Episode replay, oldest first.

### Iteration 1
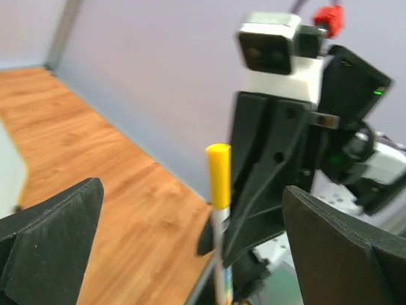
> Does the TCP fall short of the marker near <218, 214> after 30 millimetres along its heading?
No

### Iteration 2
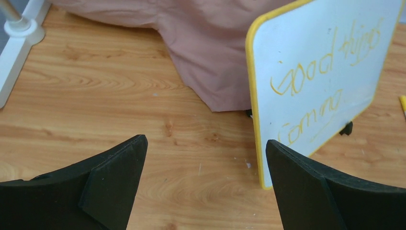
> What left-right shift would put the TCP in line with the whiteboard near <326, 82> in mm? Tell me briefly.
About 179 millimetres to the right.
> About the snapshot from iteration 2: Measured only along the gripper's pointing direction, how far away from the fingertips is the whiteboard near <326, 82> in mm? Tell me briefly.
Approx. 162 millimetres.
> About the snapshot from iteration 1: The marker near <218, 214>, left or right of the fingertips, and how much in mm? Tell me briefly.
Roughly 16 millimetres to the right for the marker near <218, 214>.
